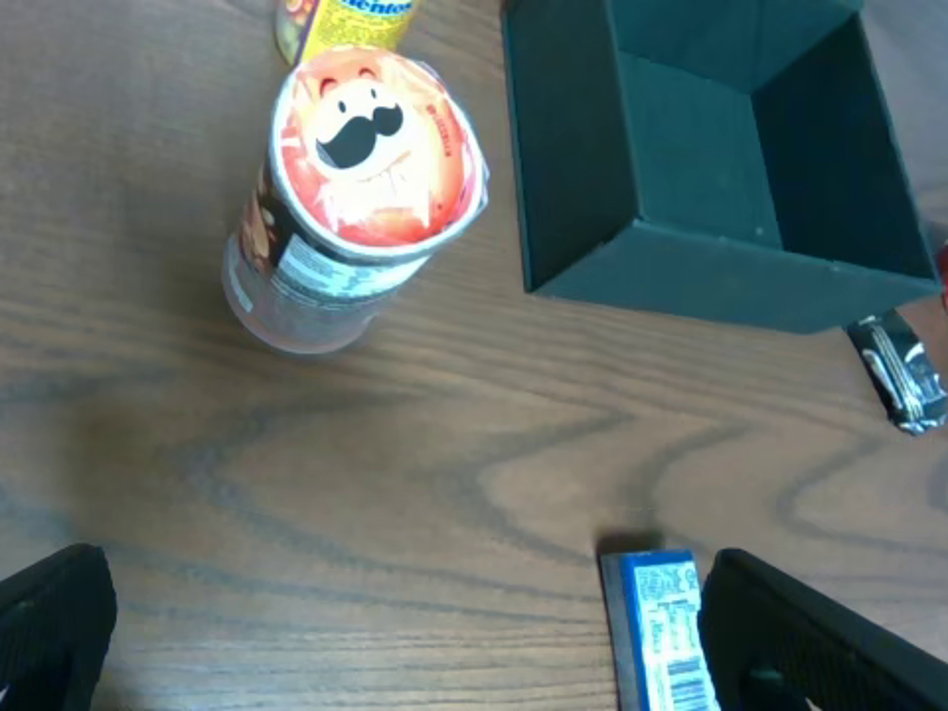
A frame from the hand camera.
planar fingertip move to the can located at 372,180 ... 0.8 centimetres left; 3.3 centimetres up
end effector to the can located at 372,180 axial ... 13.2 centimetres
